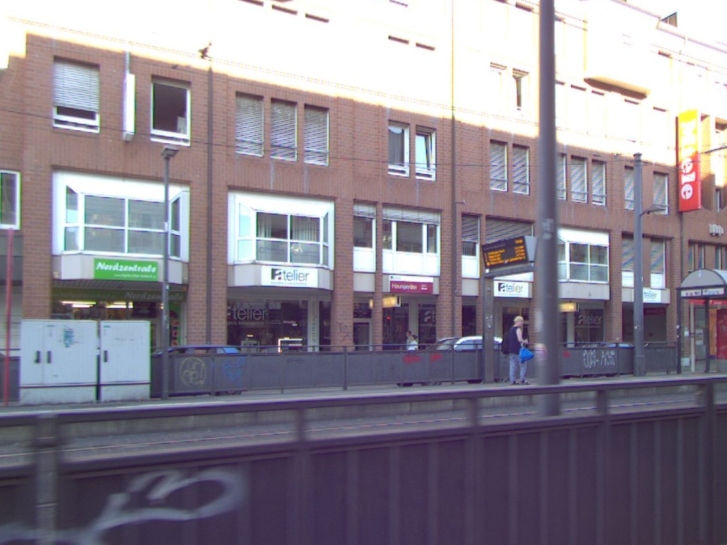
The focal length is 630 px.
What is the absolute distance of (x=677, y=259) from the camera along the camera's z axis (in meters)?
32.7

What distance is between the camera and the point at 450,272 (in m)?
25.9

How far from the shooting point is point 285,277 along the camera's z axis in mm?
22272

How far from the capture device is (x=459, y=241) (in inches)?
1278

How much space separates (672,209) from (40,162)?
29.0 m

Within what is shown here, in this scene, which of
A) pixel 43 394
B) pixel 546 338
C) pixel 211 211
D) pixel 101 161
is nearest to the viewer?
pixel 546 338

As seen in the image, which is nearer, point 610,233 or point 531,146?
point 531,146

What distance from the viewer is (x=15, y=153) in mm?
20535

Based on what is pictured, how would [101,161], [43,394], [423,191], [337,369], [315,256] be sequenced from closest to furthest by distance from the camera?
[43,394] → [337,369] → [101,161] → [315,256] → [423,191]

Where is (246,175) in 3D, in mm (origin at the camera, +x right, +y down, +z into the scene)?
(-4020, -3190, 22613)

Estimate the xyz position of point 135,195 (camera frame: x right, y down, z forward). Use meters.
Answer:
(-7.06, -2.26, 20.51)

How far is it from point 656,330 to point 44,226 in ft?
114

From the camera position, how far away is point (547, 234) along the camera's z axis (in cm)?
277

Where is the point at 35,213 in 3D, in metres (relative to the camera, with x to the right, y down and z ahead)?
(-9.71, -1.64, 19.75)

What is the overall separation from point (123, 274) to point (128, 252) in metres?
0.71

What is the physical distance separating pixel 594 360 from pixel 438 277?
9.60 m

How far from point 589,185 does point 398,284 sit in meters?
12.0

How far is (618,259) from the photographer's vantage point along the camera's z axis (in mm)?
31276

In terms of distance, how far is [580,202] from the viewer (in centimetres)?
2973

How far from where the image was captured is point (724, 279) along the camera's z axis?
17693mm

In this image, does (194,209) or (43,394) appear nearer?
(43,394)

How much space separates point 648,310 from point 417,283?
21774mm
